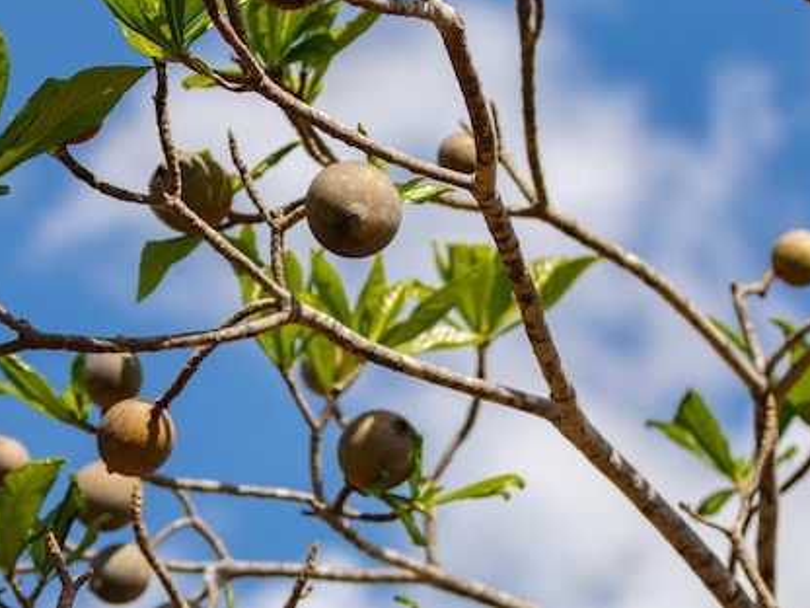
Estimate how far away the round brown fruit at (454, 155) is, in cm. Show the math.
Endpoints: (461, 131), (461, 173)
True span ≈ 9.9 cm
Span in the image = 173 - 131 = 42 px
Focal length ≈ 1440 px
Depth = focal length * true span / span in the image = 1440 * 9.9 / 42 = 339.4 cm
